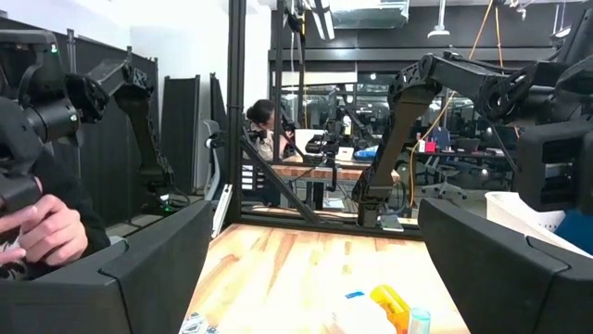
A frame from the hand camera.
Between the spot at (114, 254) and the spot at (209, 260), the one more in the foreground is the spot at (114, 254).
The camera's distance to the spot at (290, 217) comes out to 32.9 inches.
The camera is separated from the spot at (326, 250) by 25.9 inches.
